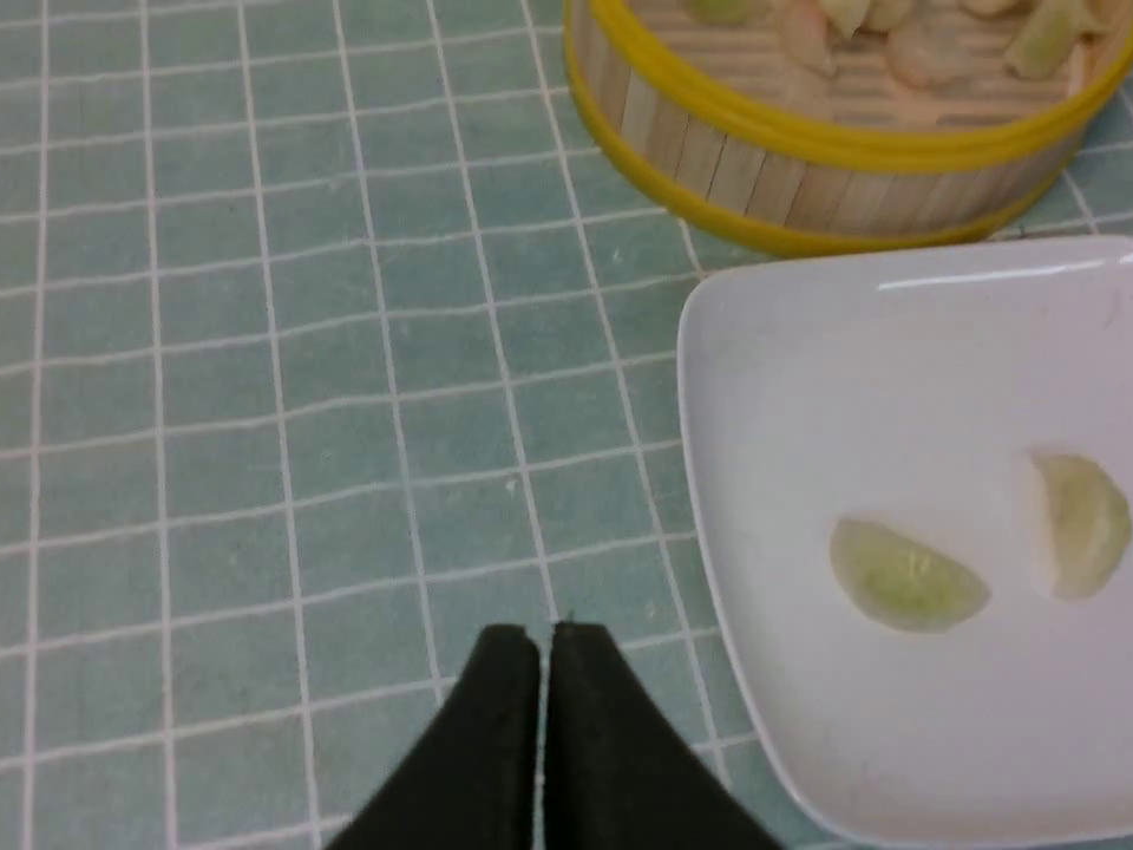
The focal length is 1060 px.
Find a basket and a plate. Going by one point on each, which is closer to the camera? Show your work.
Basket: at (879, 167), depth ≈ 43.2 cm
Plate: at (1053, 724), depth ≈ 38.8 cm
Depths: 38.8 < 43.2
Closer: plate
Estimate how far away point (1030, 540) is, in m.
0.422
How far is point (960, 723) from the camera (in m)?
0.387
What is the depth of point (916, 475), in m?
0.433
